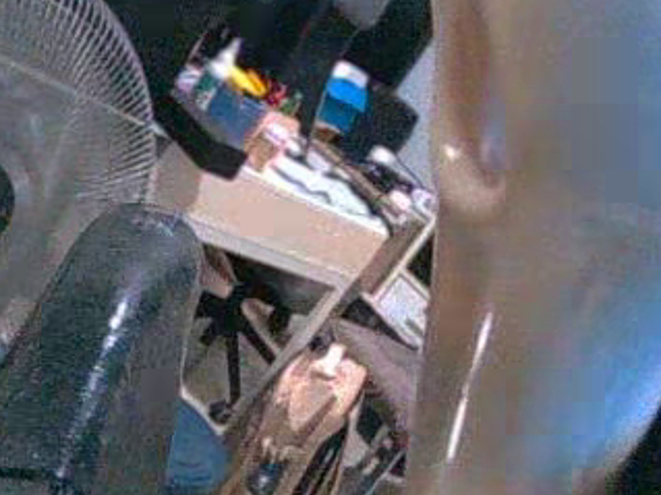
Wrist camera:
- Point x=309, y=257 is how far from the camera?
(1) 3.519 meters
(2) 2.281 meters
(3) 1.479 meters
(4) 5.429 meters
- (3) 1.479 meters
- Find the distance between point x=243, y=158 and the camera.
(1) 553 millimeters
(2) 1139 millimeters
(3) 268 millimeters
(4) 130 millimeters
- (2) 1139 millimeters
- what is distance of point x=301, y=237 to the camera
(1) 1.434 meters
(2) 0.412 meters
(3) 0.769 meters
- (1) 1.434 meters
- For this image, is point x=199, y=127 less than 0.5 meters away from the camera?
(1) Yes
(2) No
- (2) No
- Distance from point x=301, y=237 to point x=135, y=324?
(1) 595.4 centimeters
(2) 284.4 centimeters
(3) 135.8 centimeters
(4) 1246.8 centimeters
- (3) 135.8 centimeters
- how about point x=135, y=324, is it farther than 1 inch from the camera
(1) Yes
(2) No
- (1) Yes
